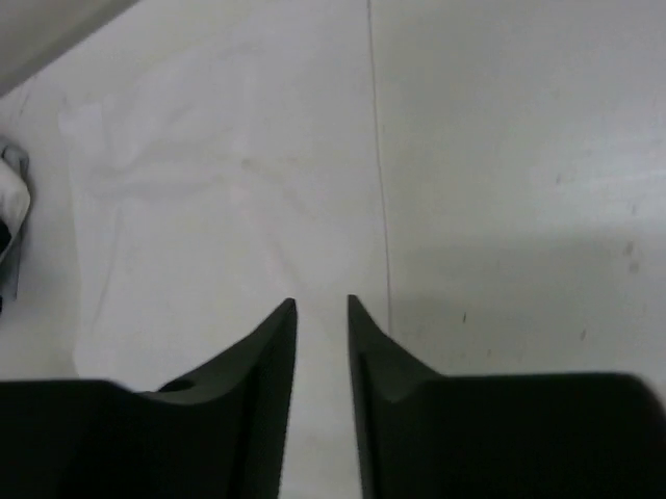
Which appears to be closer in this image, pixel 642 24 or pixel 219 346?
pixel 642 24

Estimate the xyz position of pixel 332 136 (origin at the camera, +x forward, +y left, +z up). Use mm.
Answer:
(244, 1, 69)

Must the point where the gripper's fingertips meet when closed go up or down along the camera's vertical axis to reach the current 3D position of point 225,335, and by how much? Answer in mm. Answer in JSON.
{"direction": "down", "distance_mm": 41}

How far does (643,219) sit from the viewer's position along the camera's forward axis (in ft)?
0.545

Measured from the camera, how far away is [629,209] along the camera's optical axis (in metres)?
0.169

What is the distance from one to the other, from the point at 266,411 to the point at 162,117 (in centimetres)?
30.4

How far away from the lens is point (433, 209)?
0.213 m

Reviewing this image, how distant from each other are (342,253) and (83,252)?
0.301 m

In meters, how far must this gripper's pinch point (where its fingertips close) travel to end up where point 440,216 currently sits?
0.094

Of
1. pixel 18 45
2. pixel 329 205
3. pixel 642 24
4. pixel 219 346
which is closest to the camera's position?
pixel 642 24

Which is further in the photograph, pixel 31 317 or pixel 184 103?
pixel 31 317

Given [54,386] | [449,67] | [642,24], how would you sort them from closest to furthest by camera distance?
[54,386]
[642,24]
[449,67]

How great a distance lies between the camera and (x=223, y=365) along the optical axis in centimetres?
8.7

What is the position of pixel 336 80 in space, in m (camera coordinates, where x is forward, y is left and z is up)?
(0.241, -0.001, 0.102)

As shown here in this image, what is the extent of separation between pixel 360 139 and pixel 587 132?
11.2cm

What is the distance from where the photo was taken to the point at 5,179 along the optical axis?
1.428 ft

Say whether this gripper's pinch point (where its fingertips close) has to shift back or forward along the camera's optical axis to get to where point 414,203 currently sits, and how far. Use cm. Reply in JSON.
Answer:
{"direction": "forward", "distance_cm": 7.0}

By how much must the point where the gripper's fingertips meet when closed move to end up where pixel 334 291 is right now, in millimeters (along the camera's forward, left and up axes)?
(99, -5, -4)

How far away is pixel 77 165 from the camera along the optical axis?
1.326ft

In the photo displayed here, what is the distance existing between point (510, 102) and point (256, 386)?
17.6 centimetres

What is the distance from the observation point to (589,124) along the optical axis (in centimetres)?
17.5

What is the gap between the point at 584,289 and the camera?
17.9cm

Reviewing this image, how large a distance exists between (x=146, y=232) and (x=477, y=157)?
10.80 inches

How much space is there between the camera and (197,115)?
30.6 cm

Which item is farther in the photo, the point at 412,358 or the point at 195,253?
the point at 195,253

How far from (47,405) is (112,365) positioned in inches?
16.15

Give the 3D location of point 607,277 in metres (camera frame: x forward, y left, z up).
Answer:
(0.174, -0.117, -0.010)
